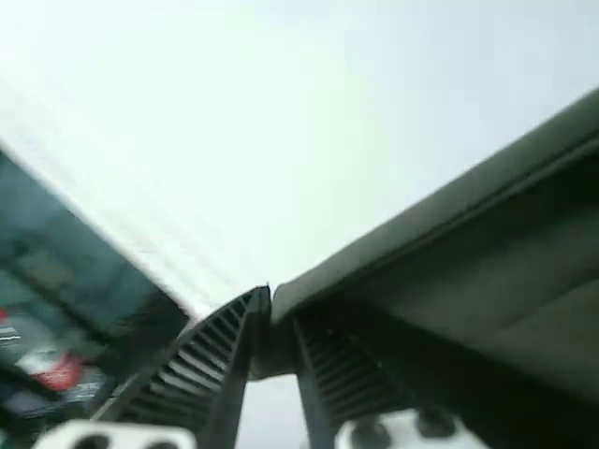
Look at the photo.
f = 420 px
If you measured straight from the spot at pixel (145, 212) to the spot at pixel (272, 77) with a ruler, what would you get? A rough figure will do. 30 centimeters.
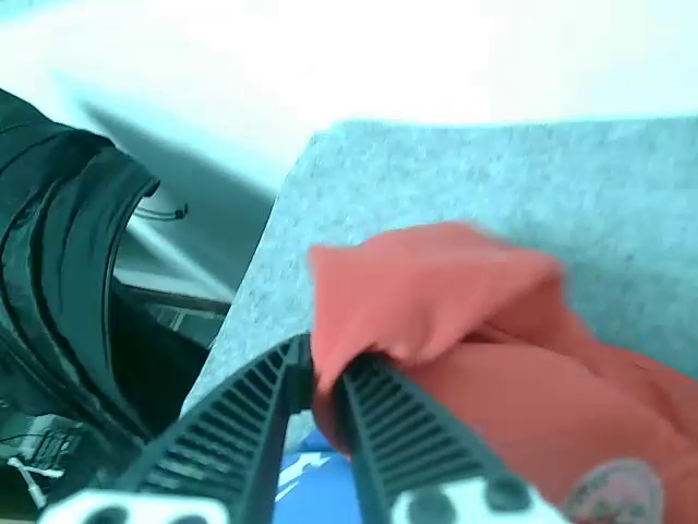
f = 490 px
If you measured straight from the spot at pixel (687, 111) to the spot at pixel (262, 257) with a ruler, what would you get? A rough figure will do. 37 centimeters.
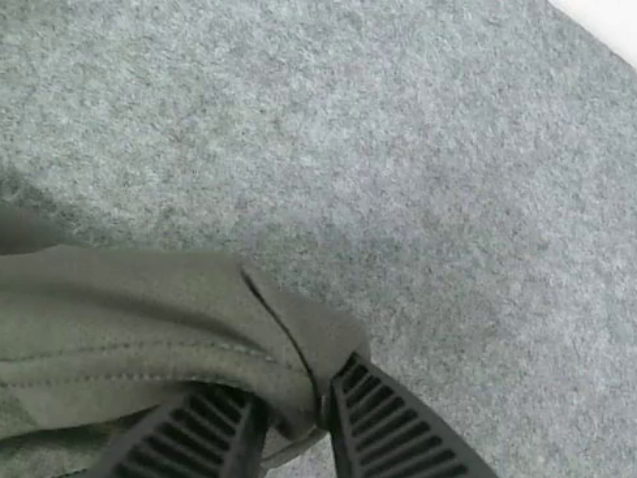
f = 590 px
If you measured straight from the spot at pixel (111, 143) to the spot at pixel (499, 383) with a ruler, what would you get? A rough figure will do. 23 centimeters.
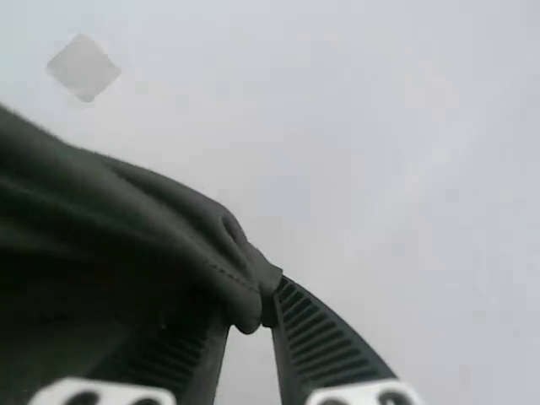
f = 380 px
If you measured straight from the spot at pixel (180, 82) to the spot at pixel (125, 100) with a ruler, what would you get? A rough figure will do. 7 centimeters.
